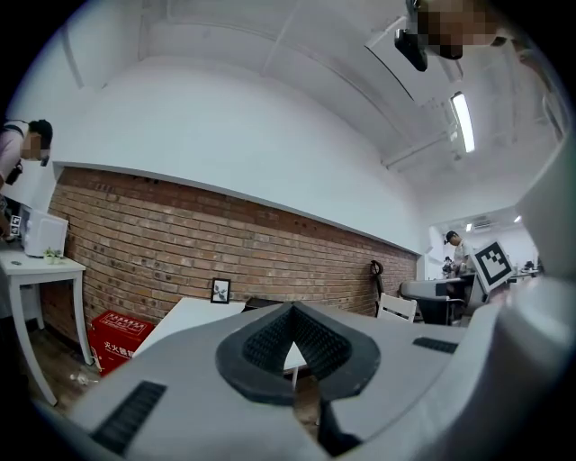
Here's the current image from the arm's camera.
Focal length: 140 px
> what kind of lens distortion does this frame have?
wide fisheye with dark corners
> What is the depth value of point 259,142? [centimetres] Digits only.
90.6
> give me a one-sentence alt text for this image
Fisheye view from a gripper camera in a room with a brick lower wall, white upper wall and people at the edges.
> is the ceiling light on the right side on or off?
It's on, glowing bright white.
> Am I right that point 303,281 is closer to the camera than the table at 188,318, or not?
no
